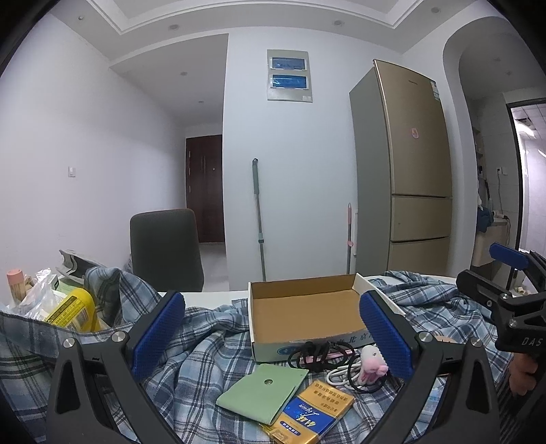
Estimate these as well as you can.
range offset the empty cardboard box at x=304, y=307 behind the folded green cloth at x=263, y=393 - 21 cm
the blue plaid cloth at x=212, y=345 or the small pink-and-white plush at x=372, y=364 in front - The small pink-and-white plush
line length the blue plaid cloth at x=212, y=345 to the empty cardboard box at x=304, y=307 - 20 cm
point x=186, y=281 camera distance - 106 cm
sensor-to-dark chair at x=166, y=249 distance - 94 cm
